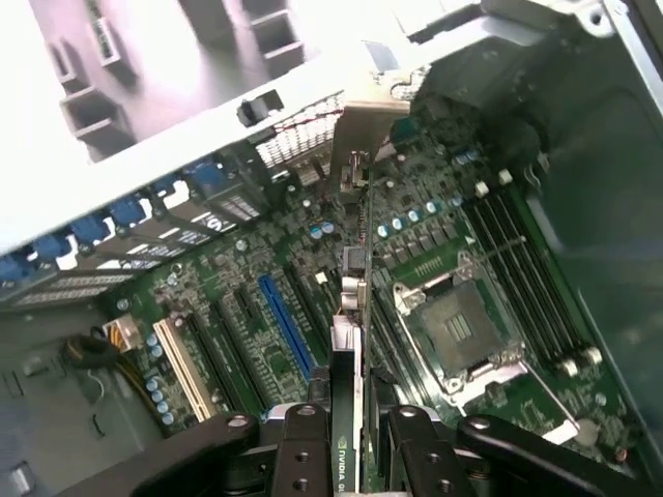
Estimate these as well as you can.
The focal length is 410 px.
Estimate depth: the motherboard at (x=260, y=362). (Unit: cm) 30.7
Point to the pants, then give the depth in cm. No pants in this image
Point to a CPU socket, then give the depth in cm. (x=456, y=331), 30.9cm
